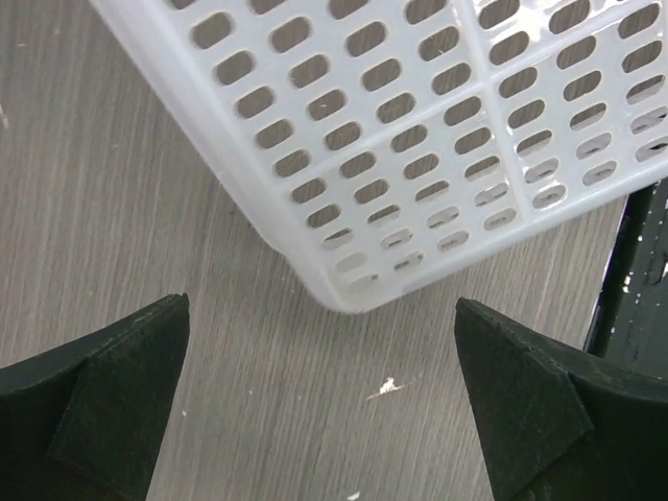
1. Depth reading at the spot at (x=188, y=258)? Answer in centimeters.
Approximately 27.0 centimeters
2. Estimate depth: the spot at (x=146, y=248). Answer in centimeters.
Approximately 27.2 centimeters
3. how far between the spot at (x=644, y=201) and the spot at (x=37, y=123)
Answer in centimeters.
Approximately 35.7 centimeters
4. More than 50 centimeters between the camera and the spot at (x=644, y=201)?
No
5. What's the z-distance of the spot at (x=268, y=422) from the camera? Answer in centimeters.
Approximately 27.2 centimeters
